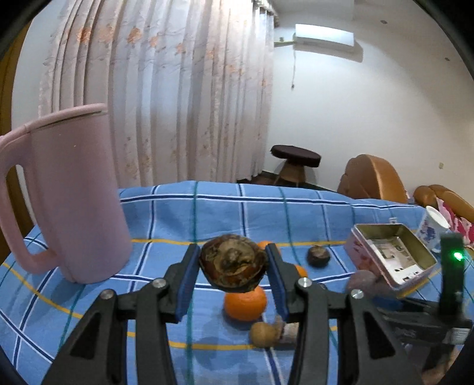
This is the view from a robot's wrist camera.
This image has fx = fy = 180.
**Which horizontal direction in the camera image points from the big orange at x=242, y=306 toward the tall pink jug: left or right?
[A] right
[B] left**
[B] left

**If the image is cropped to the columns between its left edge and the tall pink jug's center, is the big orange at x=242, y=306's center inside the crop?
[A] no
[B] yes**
[A] no

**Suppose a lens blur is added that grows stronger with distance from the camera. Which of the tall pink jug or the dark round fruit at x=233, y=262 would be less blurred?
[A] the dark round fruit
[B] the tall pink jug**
[A] the dark round fruit

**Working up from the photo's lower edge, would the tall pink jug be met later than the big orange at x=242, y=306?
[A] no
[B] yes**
[B] yes

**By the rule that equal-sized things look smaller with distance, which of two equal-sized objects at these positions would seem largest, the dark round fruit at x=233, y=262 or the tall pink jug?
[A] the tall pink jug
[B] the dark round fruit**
[B] the dark round fruit

